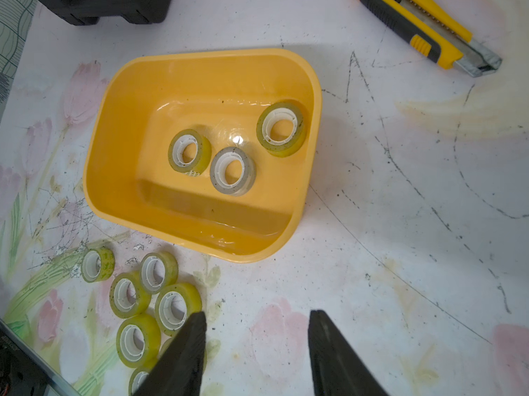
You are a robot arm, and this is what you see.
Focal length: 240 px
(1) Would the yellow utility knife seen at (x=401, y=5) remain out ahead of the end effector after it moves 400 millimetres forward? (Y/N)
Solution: N
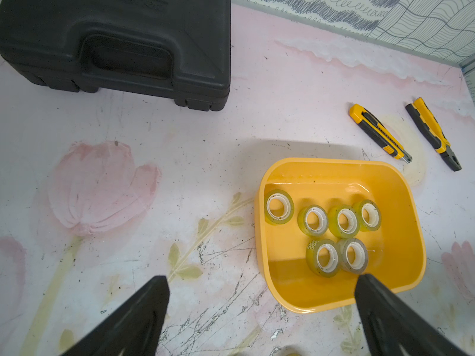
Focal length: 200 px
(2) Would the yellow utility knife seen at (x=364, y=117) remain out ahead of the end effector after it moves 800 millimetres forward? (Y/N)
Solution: N
